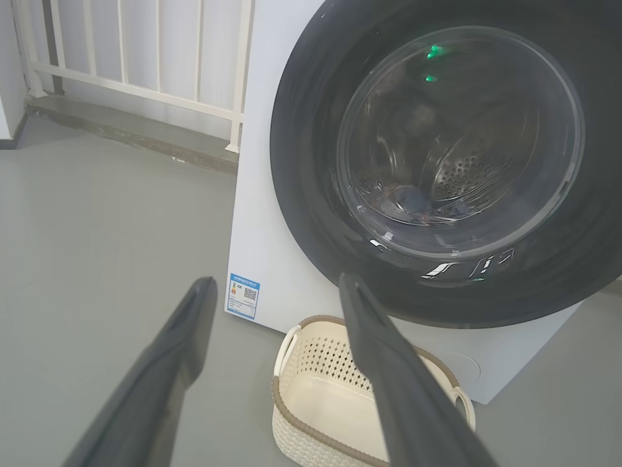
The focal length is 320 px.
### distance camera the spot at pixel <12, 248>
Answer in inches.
27.1 in

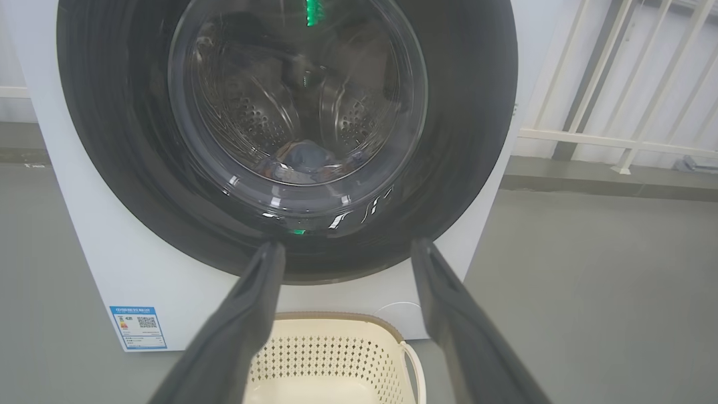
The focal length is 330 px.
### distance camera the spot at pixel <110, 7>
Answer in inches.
10.5 in

